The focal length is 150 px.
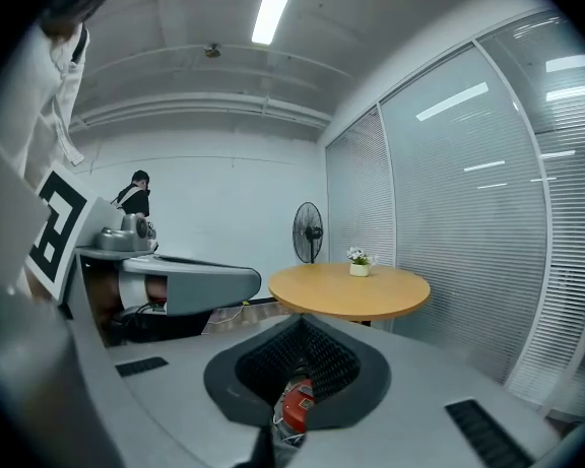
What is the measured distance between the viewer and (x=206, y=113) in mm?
1847

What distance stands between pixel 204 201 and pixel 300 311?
194.7 centimetres

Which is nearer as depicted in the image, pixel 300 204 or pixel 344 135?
pixel 344 135

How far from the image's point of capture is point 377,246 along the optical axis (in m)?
1.371

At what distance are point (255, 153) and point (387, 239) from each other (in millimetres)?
2074

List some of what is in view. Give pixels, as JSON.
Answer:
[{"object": "vacuum", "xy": [296, 402]}]

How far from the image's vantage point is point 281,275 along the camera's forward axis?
1.015 metres

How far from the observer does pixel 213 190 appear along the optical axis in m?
1.935

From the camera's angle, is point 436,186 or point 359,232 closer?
point 436,186

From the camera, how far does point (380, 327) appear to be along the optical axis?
127.0 centimetres

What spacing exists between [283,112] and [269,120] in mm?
457

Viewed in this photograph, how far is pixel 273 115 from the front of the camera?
1.853m

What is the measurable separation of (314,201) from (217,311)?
83.98 inches

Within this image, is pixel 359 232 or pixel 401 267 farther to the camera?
pixel 359 232

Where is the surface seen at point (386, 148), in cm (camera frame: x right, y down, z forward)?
(87.9, -81.8, 120.1)

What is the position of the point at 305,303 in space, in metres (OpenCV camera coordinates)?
(0.050, 0.283, 0.592)

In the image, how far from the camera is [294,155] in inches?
90.64

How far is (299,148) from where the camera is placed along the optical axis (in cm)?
233.6
